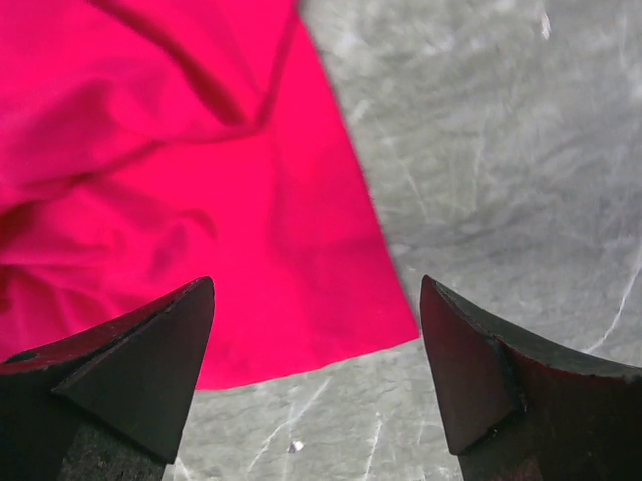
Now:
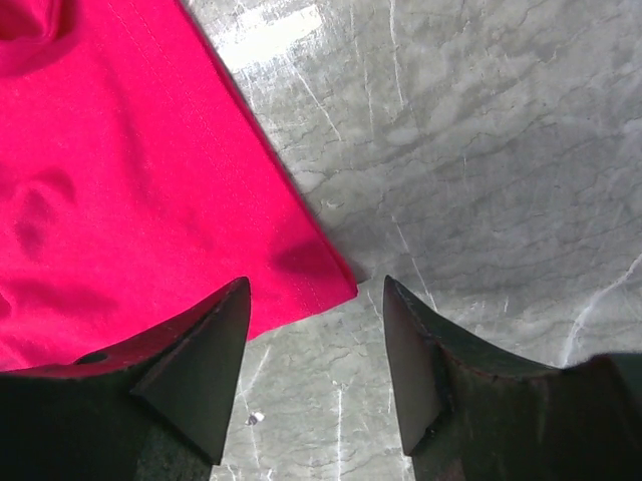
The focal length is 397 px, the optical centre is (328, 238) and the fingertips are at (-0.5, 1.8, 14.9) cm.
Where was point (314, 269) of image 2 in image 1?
[388, 312]
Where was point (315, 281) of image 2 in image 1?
[385, 320]
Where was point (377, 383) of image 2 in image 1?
[413, 415]
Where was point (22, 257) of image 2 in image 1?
[145, 275]
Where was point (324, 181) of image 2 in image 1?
[410, 251]
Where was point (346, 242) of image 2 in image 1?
[417, 295]
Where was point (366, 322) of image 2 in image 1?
[417, 361]
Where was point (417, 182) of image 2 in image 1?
[475, 261]
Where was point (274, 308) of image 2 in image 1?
[345, 342]
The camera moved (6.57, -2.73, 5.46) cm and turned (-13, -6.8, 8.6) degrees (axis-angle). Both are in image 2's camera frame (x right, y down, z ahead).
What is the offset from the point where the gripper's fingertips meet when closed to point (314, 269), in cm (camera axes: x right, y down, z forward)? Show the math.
In image 1: (388, 312)
Lens distortion: small
Corrected for the turn = (388, 312) rotated by (13, 6.8, -8.6) degrees = (440, 209)
Shift in x = 440 - 314 = 126 px
Pixels from centre = 440 - 328 = 112 px
Depth = (focal length * move right - pixels from centre * move ahead) / shift = (397 * 6.57 - 112 * 5.46) / 126 = (2608.29 - 611.52) / 126 = 1996.77 / 126 = 15.8 cm
Right of the camera = (x - centre x) * depth / focal length = (314 - 328) * 15.8 / 397 = -0.6 cm
Down from the camera = (y - centre y) * depth / focal length = (269 - 238) * 15.8 / 397 = 1.2 cm
Offset = (right, down, depth) - fingertips = (-0.6, 1.2, 15.8) - (-0.5, 1.8, 14.9) = (-0.1, -0.6, 0.9) cm
If I closed now, would that point be between the fingertips? maybe
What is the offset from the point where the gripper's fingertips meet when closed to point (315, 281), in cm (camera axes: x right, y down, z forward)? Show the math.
In image 1: (385, 320)
Lens distortion: small
Corrected for the turn = (385, 320) rotated by (13, 6.8, -8.6) degrees = (438, 217)
Shift in x = 438 - 315 = 123 px
Pixels from centre = 438 - 328 = 110 px
Depth = (focal length * move right - pixels from centre * move ahead) / shift = (397 * 6.57 - 110 * 5.46) / 123 = (2608.29 - 600.6) / 123 = 2007.69 / 123 = 16.3 cm
Right of the camera = (x - centre x) * depth / focal length = (315 - 328) * 16.3 / 397 = -0.5 cm
Down from the camera = (y - centre y) * depth / focal length = (281 - 238) * 16.3 / 397 = 1.8 cm
Offset = (right, down, depth) - fingertips = (-0.5, 1.8, 16.3) - (-0.5, 1.8, 14.9) = (0.0, 0.0, 1.4) cm
If I closed now, would that point be between the fingertips? maybe
